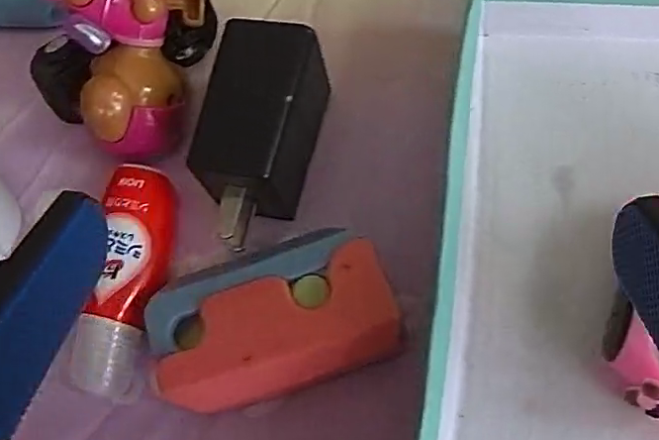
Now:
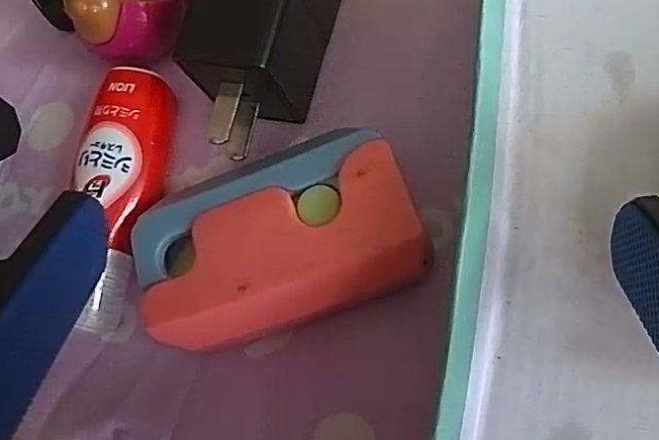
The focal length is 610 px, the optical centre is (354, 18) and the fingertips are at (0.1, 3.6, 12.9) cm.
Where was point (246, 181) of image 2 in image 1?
[247, 270]
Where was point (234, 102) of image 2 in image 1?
[237, 203]
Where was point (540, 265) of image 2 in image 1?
[497, 341]
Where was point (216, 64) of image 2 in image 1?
[223, 172]
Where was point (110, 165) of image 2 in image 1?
[123, 251]
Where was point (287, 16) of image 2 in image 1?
[286, 134]
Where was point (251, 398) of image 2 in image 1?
out of view
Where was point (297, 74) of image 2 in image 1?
[289, 180]
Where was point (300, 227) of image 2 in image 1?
[295, 309]
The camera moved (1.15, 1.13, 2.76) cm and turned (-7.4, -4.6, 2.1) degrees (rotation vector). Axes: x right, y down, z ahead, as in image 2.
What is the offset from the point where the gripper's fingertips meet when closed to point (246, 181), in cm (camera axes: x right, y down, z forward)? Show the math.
Same point in image 1: (247, 270)
Lens distortion: significant, but it mostly cancels in the depth
Without the rotation = (247, 270) rotated by (7.4, 4.6, -2.1) degrees = (308, 183)
Parallax in x = 308 − 246 = 62 px
Pixels from centre = 308 − 354 = -46 px
Depth = (focal length × move right − pixels from centre × move ahead) ÷ parallax = (610 × 1.15 − (-46) × 2.76) ÷ 62 = (701.5 − (-126.96)) ÷ 62 = 828.46 ÷ 62 = 13.4 cm
Right of the camera ≈ -2.5 cm
Down from the camera ≈ 3.7 cm
Offset = (right, down, depth) − fingertips = (-2.5, 3.7, 13.4) − (0.1, 3.6, 12.9) = (-2.6, 0.1, 0.5) cm
Would closing now pinch that exact spot? maybe
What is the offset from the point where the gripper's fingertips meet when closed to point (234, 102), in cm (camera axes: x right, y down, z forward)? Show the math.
Same point in image 1: (237, 203)
Lens distortion: small
Without the rotation = (237, 203) rotated by (7.4, 4.6, -2.1) degrees = (295, 121)
Parallax in x = 295 − 234 = 61 px
Pixels from centre = 295 − 354 = -59 px
Depth = (focal length × move right − pixels from centre × move ahead) ÷ parallax = (610 × 1.15 − (-59) × 2.76) ÷ 61 = (701.5 − (-162.84)) ÷ 61 = 864.34 ÷ 61 = 14.2 cm
Right of the camera = (x − centre x) × depth ÷ focal length = (234 − 354) × 14.2 ÷ 610 = -2.8 cm
Down from the camera = (y − centre y) × depth ÷ focal length = (102 − 18) × 14.2 ÷ 610 = 2.0 cm
Offset = (right, down, depth) − fingertips = (-2.8, 2.0, 14.2) − (0.1, 3.6, 12.9) = (-2.9, -1.6, 1.3) cm
Would closing now pinch that exact spot? no
